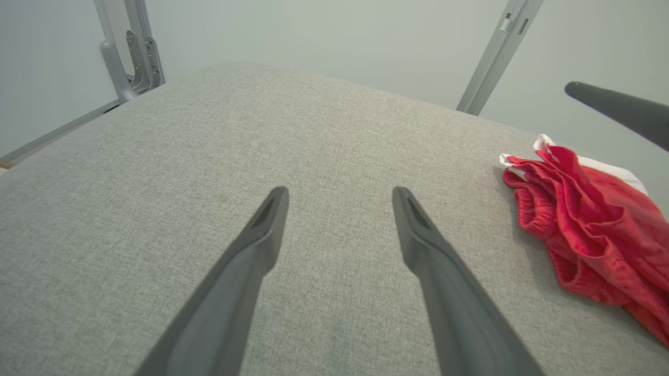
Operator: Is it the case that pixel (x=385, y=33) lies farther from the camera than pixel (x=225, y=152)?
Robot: Yes
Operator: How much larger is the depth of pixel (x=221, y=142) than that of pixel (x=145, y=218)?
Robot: Something like 68 mm.
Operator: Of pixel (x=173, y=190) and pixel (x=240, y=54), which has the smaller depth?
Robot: Pixel (x=173, y=190).
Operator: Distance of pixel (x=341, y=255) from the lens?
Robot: About 189 mm.
